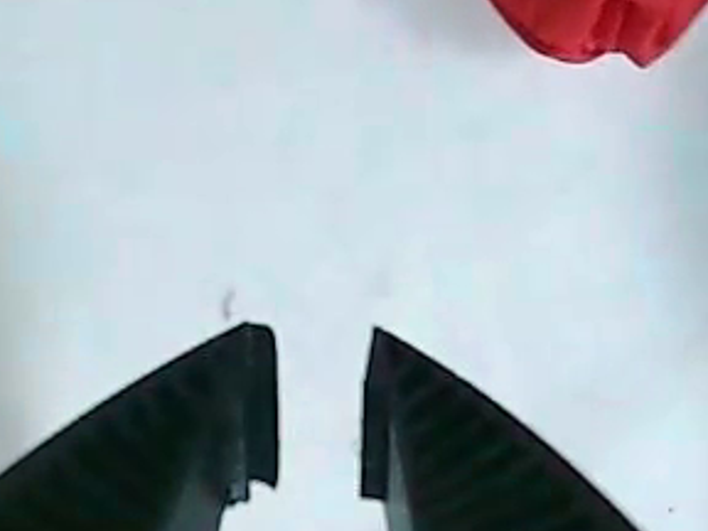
Along the depth axis, the spot at pixel 303,138 lies beyond the spot at pixel 55,463 by 109 millimeters.
From the lens, the spot at pixel 320,301 is about 227 millimeters away.
distance from the spot at pixel 237,296 to the spot at pixel 357,205 is roughly 30 millimeters
Seen from the camera, the spot at pixel 237,296 lies at a depth of 223 millimeters.
The photo places the spot at pixel 190,249 at a depth of 218 millimeters.
The distance from the spot at pixel 303,138 to the spot at pixel 55,463 is 119 millimeters.
The z-distance from the camera to the spot at pixel 357,205 is 223 millimeters.
